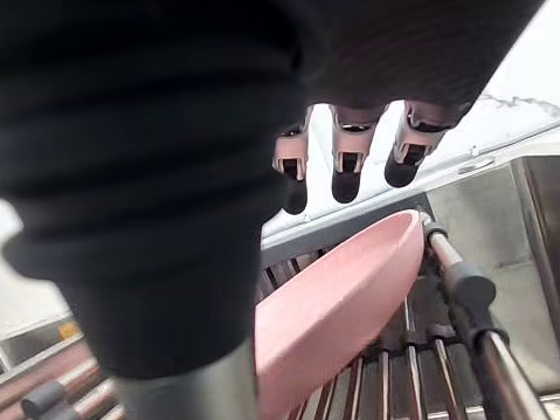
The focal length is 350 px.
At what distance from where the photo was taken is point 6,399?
8.22 inches

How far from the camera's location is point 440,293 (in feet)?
0.418

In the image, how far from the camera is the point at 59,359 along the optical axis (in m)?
0.255

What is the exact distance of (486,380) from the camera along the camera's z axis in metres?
0.086

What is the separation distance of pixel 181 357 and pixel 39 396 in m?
0.182

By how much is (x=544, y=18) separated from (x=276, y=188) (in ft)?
1.571

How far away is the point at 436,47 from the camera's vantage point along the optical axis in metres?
0.070

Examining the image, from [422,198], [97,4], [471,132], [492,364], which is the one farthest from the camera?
[471,132]

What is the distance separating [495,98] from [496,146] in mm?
53

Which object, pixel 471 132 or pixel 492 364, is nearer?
pixel 492 364

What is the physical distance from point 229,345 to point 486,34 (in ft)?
0.240

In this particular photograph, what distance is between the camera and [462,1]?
5.8cm

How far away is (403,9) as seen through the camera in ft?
0.190

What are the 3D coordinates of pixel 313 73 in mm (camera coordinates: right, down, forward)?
(6, -25, 69)

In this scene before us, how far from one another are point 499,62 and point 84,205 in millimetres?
85

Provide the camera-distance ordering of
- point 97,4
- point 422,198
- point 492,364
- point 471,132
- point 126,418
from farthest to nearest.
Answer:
1. point 471,132
2. point 422,198
3. point 492,364
4. point 126,418
5. point 97,4

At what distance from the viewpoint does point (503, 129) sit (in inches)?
16.22

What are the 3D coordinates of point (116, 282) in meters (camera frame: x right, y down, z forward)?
(-0.024, 0.011, 0.050)

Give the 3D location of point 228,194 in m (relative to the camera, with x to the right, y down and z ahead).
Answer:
(-0.008, -0.002, 0.053)

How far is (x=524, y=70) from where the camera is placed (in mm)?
402

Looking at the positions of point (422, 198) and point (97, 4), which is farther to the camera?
point (422, 198)

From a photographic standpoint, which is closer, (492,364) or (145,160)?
(145,160)
